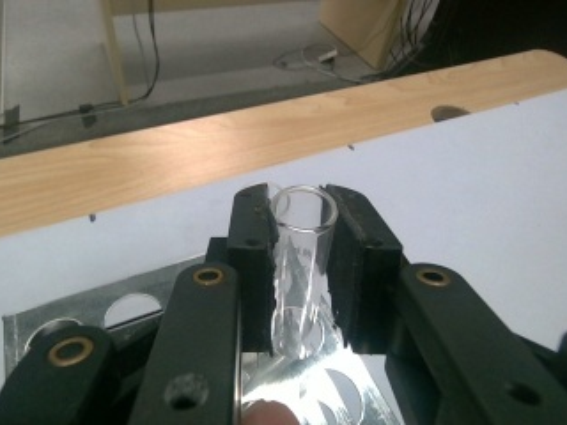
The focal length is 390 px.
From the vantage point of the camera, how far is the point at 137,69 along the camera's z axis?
159.2cm

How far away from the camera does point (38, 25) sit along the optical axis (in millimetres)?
1823

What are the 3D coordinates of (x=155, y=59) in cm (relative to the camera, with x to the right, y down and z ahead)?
(-57.3, -68.3, 167.2)

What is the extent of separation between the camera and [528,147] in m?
0.345

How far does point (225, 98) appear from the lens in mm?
1547

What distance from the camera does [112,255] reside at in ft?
0.714

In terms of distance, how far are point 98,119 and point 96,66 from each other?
0.416m

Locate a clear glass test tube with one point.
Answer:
(303,257)

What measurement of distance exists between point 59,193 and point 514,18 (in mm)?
1368

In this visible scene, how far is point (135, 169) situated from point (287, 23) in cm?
205.8

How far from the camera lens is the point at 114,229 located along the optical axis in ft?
0.759

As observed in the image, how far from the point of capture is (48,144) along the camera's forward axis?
49.51 inches

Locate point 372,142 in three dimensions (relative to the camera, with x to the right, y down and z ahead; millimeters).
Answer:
(73, -58, 324)

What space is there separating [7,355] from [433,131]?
1.124 ft

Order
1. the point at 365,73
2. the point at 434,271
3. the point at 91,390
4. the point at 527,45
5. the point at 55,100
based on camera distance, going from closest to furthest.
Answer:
the point at 91,390, the point at 434,271, the point at 527,45, the point at 55,100, the point at 365,73

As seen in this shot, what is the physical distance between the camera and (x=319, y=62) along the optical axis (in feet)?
5.998

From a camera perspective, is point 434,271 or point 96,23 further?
point 96,23

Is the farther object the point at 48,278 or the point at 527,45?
the point at 527,45
